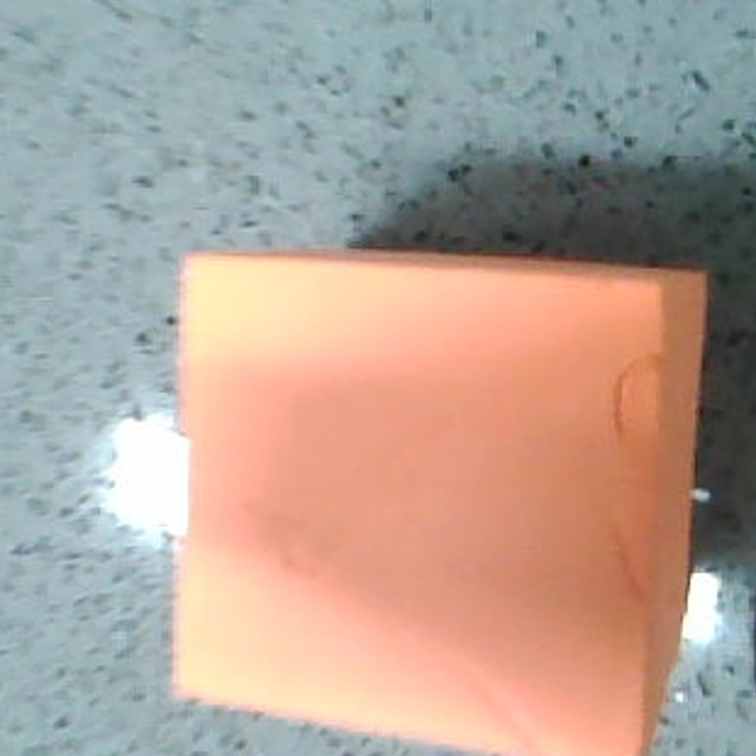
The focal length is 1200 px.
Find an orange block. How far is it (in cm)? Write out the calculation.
Position in the image: (440, 545)
Endpoints: (414, 738), (447, 256)
Apparent size = √((447 − 414)² + (738 − 256)²) = 483 px
Actual size ≈ 6.0 cm
Depth = focal length × actual size / apparent size = 1200 × 6.0 / 483 = 14.9 cm
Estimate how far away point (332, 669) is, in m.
0.15
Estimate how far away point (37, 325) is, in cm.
23.1
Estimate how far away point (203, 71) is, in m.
0.22
